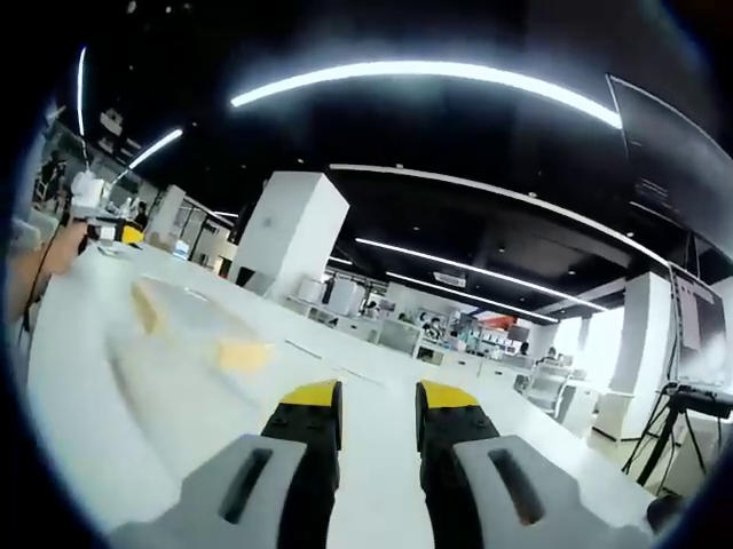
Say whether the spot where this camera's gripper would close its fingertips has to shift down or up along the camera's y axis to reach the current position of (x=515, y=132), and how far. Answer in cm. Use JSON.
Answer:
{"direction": "up", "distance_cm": 150.8}

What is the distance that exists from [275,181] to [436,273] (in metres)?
3.496

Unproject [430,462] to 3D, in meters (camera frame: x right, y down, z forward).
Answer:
(0.016, 0.059, 0.059)

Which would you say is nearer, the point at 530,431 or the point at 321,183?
the point at 530,431

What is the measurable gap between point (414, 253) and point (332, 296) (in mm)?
2419

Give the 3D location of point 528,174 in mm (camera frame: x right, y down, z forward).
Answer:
(1732, -1206, 2247)

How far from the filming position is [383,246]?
4849 mm

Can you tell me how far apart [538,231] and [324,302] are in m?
3.184

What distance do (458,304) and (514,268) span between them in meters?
1.367

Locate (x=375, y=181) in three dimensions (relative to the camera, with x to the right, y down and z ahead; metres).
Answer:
(-0.067, -1.377, 3.262)

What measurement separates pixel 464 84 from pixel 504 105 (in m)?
0.419

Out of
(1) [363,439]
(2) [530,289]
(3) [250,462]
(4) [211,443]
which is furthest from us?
(2) [530,289]

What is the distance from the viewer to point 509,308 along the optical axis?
15.370 ft

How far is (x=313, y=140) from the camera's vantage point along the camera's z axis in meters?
2.832

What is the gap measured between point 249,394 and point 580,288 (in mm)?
5682

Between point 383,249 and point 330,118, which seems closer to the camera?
point 330,118

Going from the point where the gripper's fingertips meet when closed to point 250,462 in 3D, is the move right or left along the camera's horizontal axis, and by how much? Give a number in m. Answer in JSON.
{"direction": "left", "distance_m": 0.047}

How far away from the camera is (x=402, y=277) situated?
198.84 inches

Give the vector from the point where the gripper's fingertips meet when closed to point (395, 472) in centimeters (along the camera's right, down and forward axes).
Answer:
(0.3, 12.7, 4.3)

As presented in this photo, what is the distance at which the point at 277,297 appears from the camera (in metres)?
2.951

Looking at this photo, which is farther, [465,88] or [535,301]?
[535,301]

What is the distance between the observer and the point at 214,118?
2.457 m

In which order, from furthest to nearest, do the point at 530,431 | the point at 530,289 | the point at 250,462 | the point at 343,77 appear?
1. the point at 530,289
2. the point at 343,77
3. the point at 530,431
4. the point at 250,462

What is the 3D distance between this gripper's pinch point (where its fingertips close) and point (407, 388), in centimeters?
42.8

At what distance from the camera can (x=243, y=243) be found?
3238mm

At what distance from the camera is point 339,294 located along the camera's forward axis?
2.748 meters

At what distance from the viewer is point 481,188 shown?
8.262 ft
